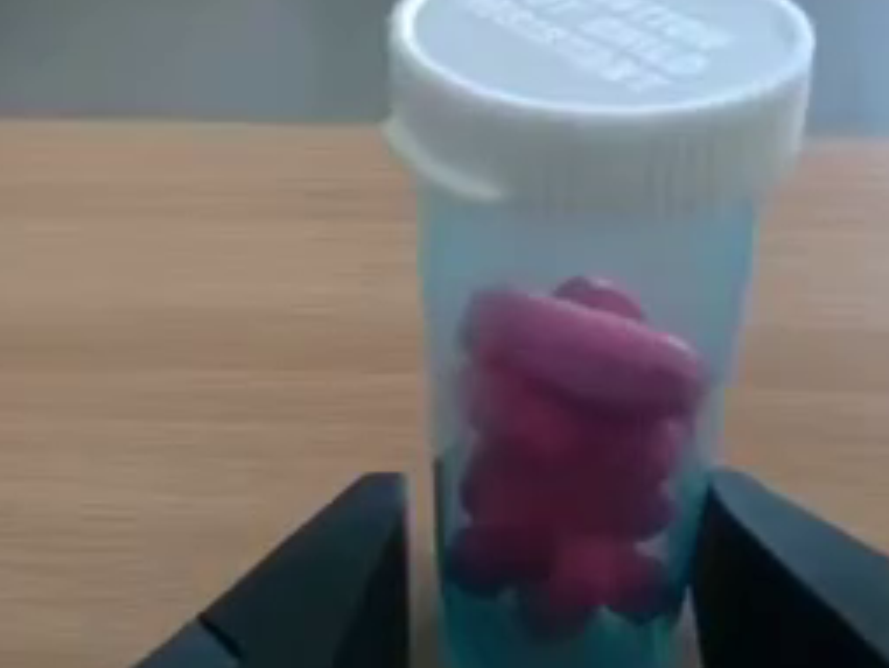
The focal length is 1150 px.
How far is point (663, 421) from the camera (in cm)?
8.3
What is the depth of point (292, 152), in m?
0.192
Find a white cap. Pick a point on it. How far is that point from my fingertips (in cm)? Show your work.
Where the fingertips would meet: pixel (566, 542), depth ≈ 10.9 cm
White cap: pixel (600, 68), depth ≈ 7.0 cm
Forward = object depth - fingertip depth = 7.0 - 10.9 = -3.9 cm
Right of the fingertips ≈ -0.2 cm
Down from the fingertips ≈ -3.6 cm
Straight-line distance = √(forward² + right² + down²) = √((-3.9)² + (-0.2)² + (-3.6)²) = 5.3 cm
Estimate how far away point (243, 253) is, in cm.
16.8
